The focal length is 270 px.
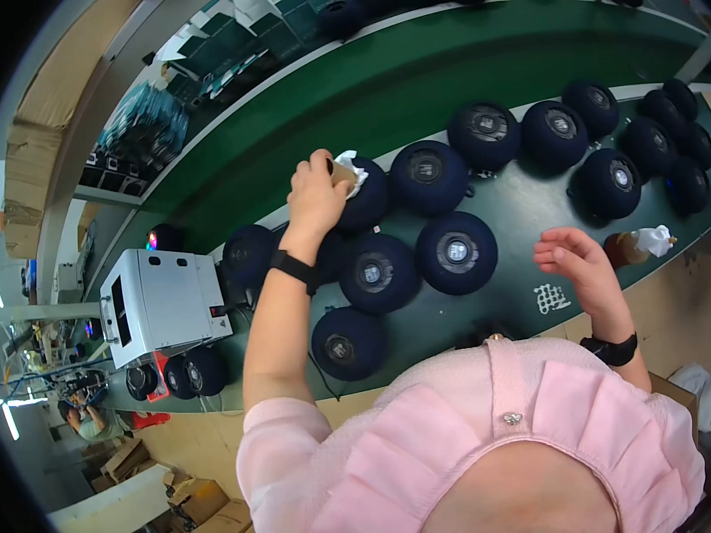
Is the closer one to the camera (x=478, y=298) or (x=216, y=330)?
(x=478, y=298)

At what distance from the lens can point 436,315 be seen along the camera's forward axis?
0.480 metres

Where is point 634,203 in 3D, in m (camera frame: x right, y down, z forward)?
(0.513, -0.124, 0.294)

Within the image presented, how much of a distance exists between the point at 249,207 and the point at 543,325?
2.442 feet

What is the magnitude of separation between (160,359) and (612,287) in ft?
3.509

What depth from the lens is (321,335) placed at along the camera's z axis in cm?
46.1

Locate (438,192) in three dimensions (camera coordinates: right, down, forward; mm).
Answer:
(129, -117, 402)

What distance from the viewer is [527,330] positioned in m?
0.418

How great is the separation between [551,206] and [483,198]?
0.141m

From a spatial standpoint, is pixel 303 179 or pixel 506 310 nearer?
pixel 303 179

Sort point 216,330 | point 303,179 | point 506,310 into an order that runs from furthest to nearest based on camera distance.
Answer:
point 216,330 > point 506,310 > point 303,179

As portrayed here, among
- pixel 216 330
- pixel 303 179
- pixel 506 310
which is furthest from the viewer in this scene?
pixel 216 330

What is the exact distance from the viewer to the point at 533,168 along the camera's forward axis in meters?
0.419

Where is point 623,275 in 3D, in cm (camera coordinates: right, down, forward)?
(48.6, 1.5, 31.7)

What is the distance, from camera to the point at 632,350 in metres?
0.189

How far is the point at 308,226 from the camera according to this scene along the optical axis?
12.69 inches

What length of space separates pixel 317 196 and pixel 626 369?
45.4 cm

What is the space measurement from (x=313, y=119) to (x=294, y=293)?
0.480 metres

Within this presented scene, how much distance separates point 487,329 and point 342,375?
0.839ft

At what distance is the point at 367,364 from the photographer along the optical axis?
44.6cm

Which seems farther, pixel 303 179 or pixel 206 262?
pixel 206 262

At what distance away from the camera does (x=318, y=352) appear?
18.09 inches

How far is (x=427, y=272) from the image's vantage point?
0.413m
